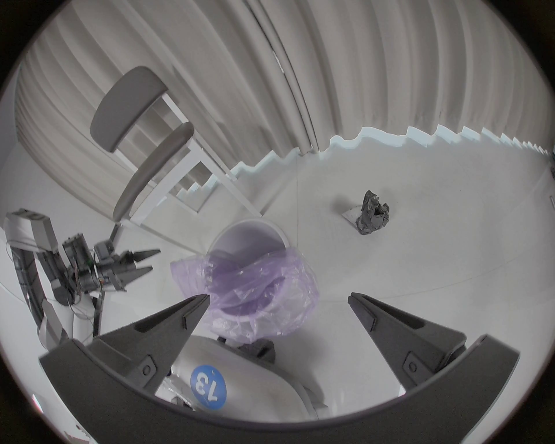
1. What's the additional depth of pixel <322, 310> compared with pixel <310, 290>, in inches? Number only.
7.1
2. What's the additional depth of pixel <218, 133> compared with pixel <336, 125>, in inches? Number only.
4.4
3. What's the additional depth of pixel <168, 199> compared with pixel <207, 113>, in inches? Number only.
23.1
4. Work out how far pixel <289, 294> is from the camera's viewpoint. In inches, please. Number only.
8.7
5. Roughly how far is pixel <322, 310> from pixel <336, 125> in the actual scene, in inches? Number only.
30.6
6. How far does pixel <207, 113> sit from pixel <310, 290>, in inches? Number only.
35.5
